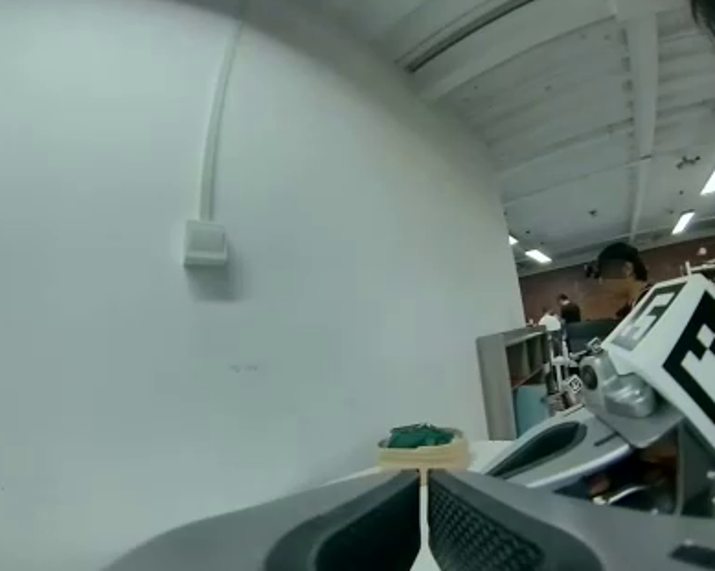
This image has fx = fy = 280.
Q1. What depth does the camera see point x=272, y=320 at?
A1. roughly 68.2 centimeters

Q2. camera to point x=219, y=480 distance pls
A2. roughly 49.1 centimeters

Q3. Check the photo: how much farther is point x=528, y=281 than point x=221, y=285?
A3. roughly 416.3 centimeters

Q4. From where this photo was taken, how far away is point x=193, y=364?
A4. roughly 54.4 centimeters

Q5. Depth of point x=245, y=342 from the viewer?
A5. roughly 62.5 centimeters

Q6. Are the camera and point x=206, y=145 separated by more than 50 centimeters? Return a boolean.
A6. true

